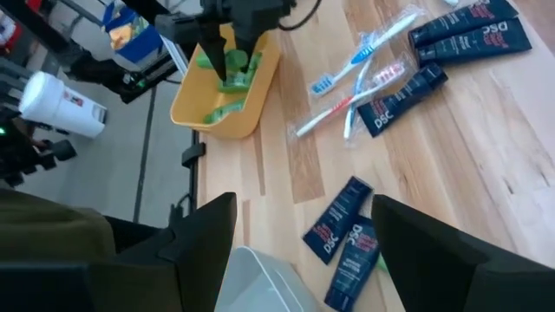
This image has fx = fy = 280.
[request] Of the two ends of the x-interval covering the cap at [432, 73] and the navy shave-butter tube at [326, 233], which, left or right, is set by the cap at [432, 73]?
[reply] right
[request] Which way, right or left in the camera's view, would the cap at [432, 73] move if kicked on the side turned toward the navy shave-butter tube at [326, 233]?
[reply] right
